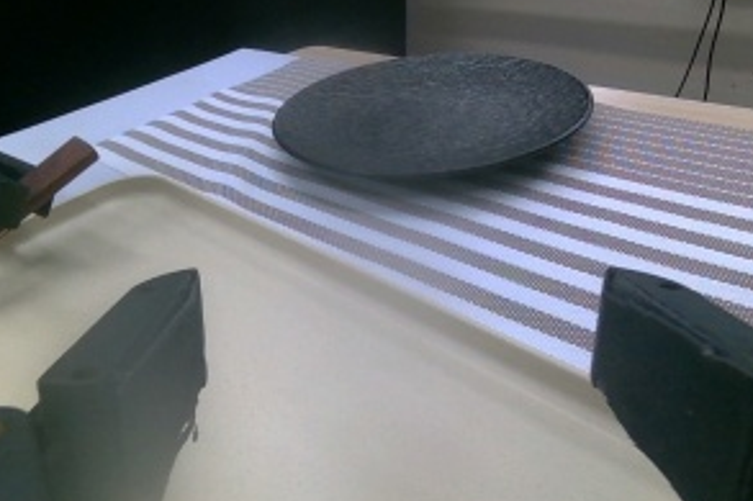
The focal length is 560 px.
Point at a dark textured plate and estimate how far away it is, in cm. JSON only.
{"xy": [443, 114], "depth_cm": 39.0}
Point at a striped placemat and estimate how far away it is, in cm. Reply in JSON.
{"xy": [692, 201], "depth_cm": 28.1}
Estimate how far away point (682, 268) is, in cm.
24.0
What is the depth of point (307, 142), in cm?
36.3
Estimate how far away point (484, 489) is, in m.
0.167
